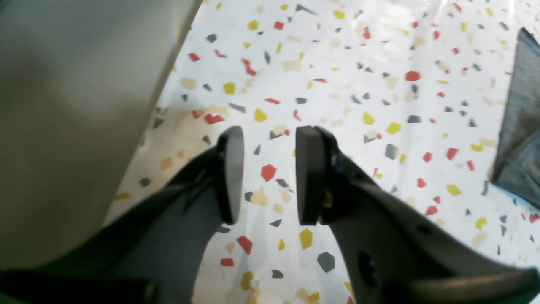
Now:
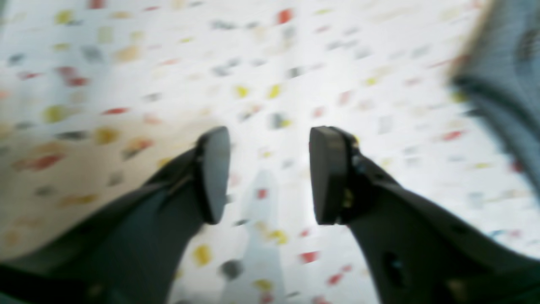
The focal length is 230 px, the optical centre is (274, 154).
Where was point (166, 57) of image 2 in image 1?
[320, 76]
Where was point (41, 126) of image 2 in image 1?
[218, 93]
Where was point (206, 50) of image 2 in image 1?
[350, 81]
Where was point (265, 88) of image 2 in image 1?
[387, 123]
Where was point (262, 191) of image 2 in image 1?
hidden
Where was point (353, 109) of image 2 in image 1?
[454, 164]
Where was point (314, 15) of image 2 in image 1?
[439, 82]
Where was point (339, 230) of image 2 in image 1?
hidden
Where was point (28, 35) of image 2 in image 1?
[230, 31]
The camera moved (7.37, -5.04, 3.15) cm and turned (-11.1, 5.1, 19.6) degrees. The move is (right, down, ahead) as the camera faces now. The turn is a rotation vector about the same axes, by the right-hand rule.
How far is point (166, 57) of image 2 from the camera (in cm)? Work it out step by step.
Same point in image 1: (320, 76)
Lens distortion: small
With the camera's turn undone = (320, 76) rotated by (11.1, -5.1, -19.6) degrees = (264, 15)
Disparity in x = 264 − 166 = 98 px
Pixels from centre = 264 − 274 = -10 px
Depth = (focal length × move right − pixels from centre × move ahead) ÷ disparity = (230 × 7.37 − (-10) × 3.15) ÷ 98 = (1695.1 − (-31.5)) ÷ 98 = 1726.6 ÷ 98 = 17.6 cm
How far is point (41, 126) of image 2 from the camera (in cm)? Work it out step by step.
Same point in image 1: (218, 93)
Lens distortion: small
With the camera's turn undone = (218, 93) rotated by (11.1, -5.1, -19.6) degrees = (164, 69)
Disparity in x = 164 − 41 = 123 px
Pixels from centre = 164 − 274 = -110 px
Depth = (focal length × move right − pixels from centre × move ahead) ÷ disparity = (230 × 7.37 − (-110) × 3.15) ÷ 123 = (1695.1 − (-346.5)) ÷ 123 = 2041.6 ÷ 123 = 16.6 cm
